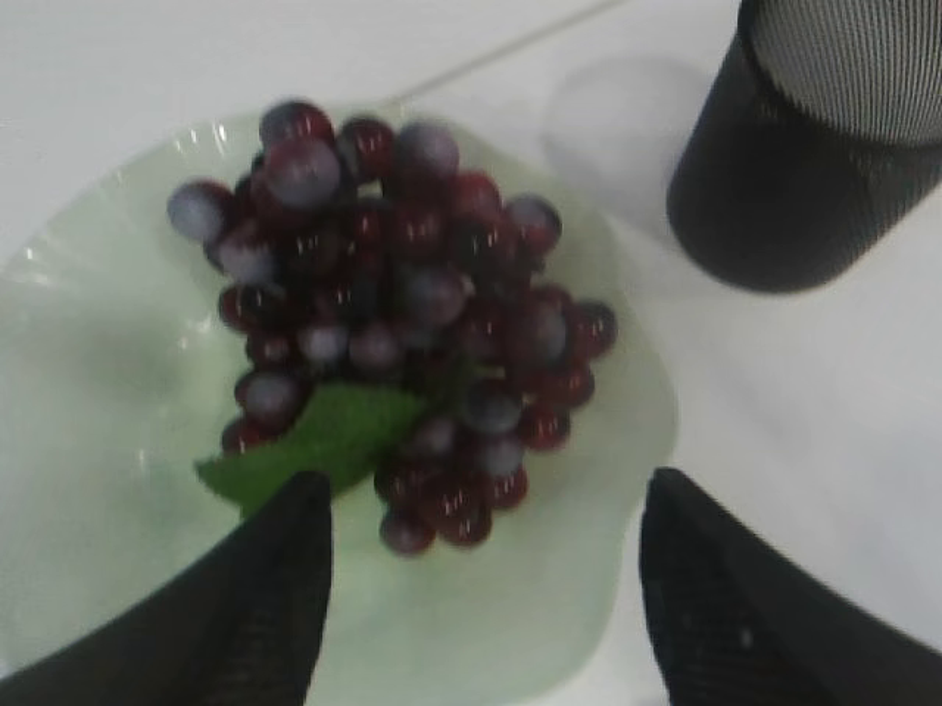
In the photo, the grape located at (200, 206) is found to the left of the gripper.
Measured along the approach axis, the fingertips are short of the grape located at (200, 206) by 4in.
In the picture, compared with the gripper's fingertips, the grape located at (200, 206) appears higher.
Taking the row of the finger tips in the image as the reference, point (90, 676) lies below it.
